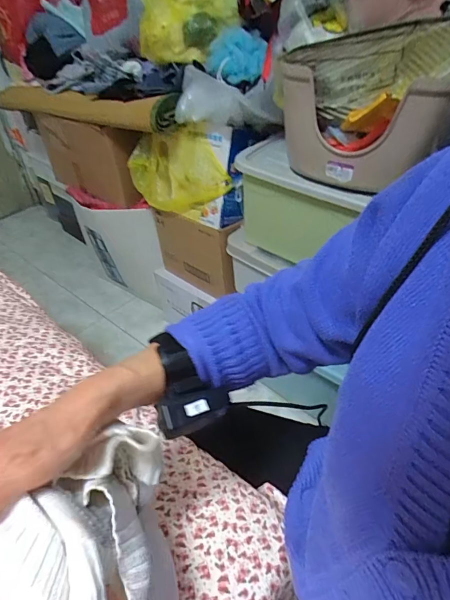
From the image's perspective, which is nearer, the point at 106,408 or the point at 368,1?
the point at 106,408

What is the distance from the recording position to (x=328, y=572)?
28.8 centimetres

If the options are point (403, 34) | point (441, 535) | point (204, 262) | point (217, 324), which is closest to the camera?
point (441, 535)

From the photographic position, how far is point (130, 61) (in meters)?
1.090

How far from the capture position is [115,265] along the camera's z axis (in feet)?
4.697

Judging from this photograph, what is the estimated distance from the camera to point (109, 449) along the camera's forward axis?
32.9cm

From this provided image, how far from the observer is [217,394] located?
0.371 metres

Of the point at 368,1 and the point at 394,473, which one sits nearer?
the point at 394,473

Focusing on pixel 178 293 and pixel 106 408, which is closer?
pixel 106 408

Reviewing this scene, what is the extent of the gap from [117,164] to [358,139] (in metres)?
0.748

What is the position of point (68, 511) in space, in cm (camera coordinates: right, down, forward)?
(-12.0, 16.3, 29.3)

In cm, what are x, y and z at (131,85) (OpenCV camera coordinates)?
(-25.0, -57.1, 101.7)

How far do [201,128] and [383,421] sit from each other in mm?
915

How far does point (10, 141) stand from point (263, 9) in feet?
5.539

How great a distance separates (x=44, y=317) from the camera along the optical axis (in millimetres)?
791

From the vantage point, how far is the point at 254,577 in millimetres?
407

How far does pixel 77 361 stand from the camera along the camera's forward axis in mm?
677

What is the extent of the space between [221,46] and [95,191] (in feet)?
2.026

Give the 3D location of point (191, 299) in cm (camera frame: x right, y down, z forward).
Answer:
(-11.0, -0.2, 124.2)

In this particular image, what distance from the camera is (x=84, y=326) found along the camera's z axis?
145.4 centimetres

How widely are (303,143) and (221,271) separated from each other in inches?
17.54

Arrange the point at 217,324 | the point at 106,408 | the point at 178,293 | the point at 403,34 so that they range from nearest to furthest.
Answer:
the point at 106,408 → the point at 217,324 → the point at 403,34 → the point at 178,293

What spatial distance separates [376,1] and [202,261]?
70.1 centimetres
